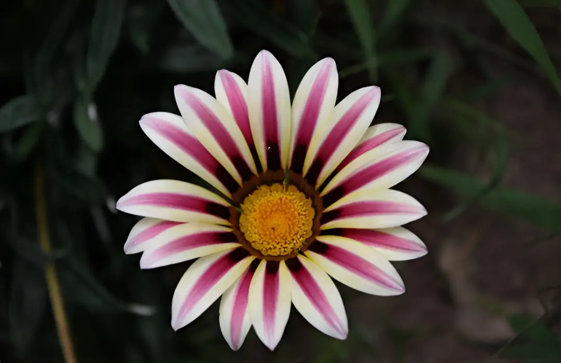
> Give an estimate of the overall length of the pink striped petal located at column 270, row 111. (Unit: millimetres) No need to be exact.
The longest measurement of the pink striped petal located at column 270, row 111 is around 30 millimetres.
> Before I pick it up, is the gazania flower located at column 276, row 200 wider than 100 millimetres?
No.
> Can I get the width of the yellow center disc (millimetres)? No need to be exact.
The yellow center disc measures 19 millimetres across.
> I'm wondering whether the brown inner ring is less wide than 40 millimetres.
Yes.
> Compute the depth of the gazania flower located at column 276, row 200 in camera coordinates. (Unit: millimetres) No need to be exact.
In this image, the depth of the gazania flower located at column 276, row 200 is roughly 230 millimetres.
